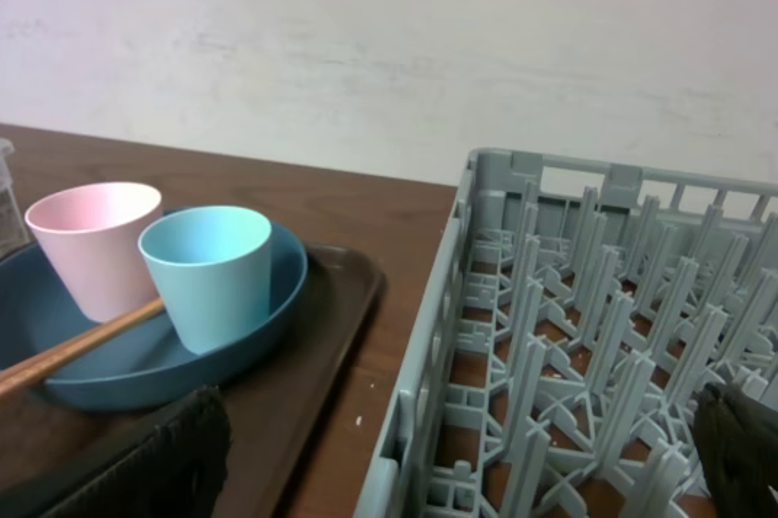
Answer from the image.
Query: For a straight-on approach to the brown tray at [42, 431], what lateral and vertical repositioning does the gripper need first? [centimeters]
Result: 23.2 centimeters left; 13.0 centimeters down
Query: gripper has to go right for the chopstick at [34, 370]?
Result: no
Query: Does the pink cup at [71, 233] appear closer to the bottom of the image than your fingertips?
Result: no
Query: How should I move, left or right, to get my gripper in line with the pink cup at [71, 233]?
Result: left
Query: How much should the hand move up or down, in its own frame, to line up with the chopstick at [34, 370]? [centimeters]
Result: 7.7 centimeters down
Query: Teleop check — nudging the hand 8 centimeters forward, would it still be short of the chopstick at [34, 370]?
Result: yes
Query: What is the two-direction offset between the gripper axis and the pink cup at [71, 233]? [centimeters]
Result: 23.0 centimeters left; 3.5 centimeters down
